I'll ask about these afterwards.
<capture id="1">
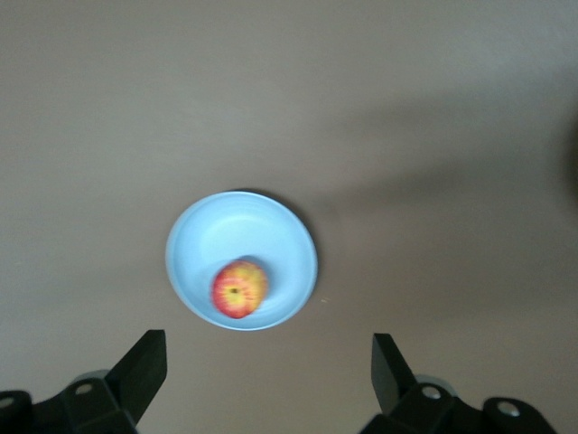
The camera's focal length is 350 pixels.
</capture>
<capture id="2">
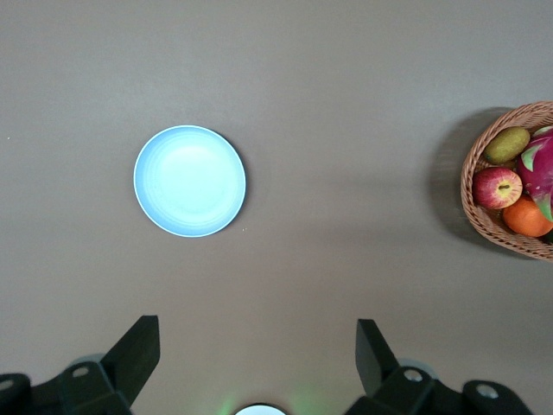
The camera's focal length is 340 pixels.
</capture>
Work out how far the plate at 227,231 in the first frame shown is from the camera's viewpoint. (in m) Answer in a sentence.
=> From where the picture was taken, the plate at 227,231 in the first frame shown is about 0.478 metres away.
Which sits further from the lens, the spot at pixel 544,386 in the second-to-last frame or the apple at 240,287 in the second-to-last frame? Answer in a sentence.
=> Out of the apple at 240,287 in the second-to-last frame and the spot at pixel 544,386 in the second-to-last frame, the one further from the camera is the spot at pixel 544,386 in the second-to-last frame.
